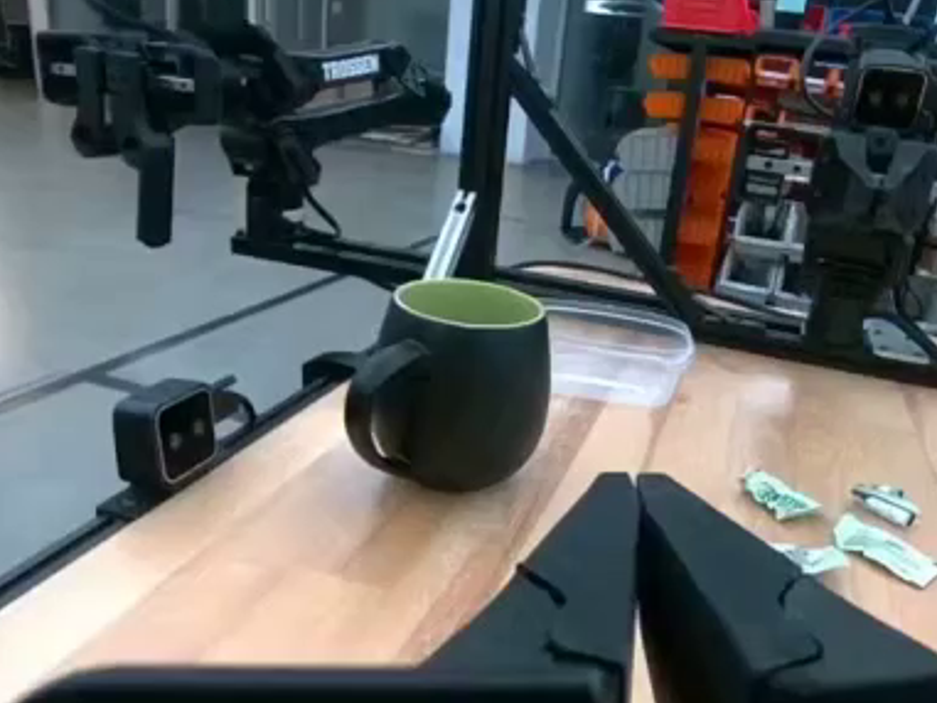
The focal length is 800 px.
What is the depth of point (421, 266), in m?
0.85
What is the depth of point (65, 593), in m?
0.34
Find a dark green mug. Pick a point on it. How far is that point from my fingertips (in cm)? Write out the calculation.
Where the fingertips would meet: at (629, 502), depth ≈ 10.9 cm
Dark green mug: at (446, 392), depth ≈ 41.7 cm
Ahead = object depth - fingertip depth = 41.7 - 10.9 = 30.8 cm
Right of the fingertips ≈ -6.6 cm
Down from the fingertips ≈ -0.5 cm
Distance = sqrt(ahead^2 + right^2 + down^2) = sqrt(30.8^2 + (-6.6)^2 + (-0.5)^2) = 31.5 cm
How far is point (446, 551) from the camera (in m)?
0.40
